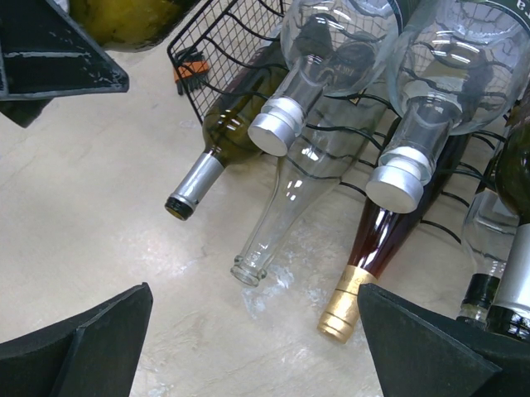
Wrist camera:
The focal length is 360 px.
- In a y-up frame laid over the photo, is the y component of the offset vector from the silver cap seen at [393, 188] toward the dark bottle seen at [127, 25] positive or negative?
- positive
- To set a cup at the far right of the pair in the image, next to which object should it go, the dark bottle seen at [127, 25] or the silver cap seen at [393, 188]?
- the silver cap
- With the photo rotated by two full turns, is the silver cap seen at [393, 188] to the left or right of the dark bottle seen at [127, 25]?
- right
